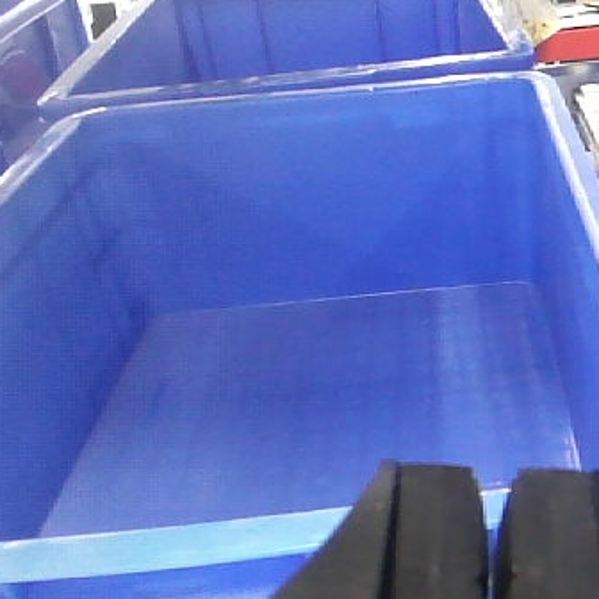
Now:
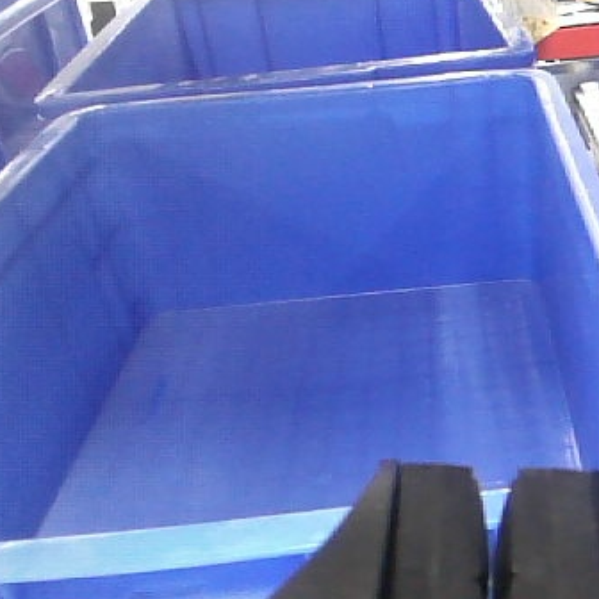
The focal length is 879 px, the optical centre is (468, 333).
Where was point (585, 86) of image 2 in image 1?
[585, 88]
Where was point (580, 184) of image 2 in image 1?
[579, 186]
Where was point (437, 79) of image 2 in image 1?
[437, 81]
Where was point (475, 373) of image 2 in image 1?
[475, 374]
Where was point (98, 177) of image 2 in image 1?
[100, 179]
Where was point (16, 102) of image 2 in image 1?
[18, 104]
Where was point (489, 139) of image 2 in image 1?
[489, 142]
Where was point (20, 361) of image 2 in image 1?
[22, 362]
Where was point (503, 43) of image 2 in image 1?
[503, 46]
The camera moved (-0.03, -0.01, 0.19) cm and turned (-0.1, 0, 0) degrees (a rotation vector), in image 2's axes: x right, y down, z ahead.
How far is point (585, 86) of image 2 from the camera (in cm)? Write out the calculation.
Match in image 1: (585, 88)
Lens distortion: small
Without the rotation = (585, 88) rotated by (0.1, 0, 0) degrees = (585, 86)
Disparity in x = 585 - 585 = 0 px, too small to triangulate
Depth ≈ 96.4 cm
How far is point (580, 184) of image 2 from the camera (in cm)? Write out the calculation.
Match in image 1: (579, 186)
Lens distortion: small
Without the rotation = (579, 186) rotated by (0.1, 0, 0) degrees = (579, 184)
Disparity in x = 579 - 580 = -1 px, too small to triangulate
Depth ≈ 43.5 cm
